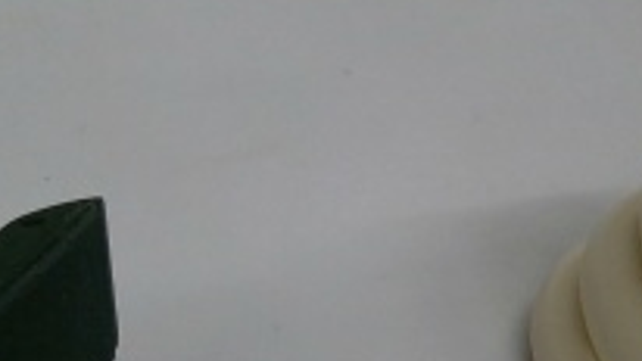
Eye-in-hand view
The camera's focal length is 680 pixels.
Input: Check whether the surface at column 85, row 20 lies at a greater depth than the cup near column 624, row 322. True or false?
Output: true
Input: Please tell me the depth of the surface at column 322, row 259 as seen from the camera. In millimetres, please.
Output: 247
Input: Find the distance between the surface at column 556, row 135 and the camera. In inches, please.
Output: 13.0
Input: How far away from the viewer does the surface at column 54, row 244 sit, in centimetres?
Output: 8.2
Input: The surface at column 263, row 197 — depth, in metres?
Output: 0.258
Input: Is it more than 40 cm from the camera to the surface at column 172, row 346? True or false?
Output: false
